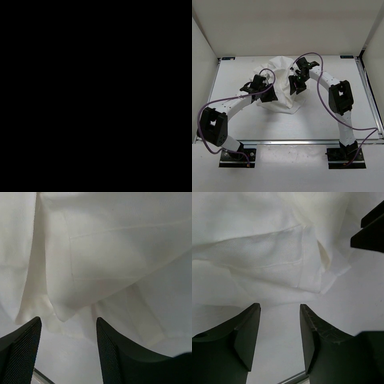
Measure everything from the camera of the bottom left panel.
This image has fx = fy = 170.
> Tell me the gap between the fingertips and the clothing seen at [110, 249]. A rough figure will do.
It measures 7 centimetres.
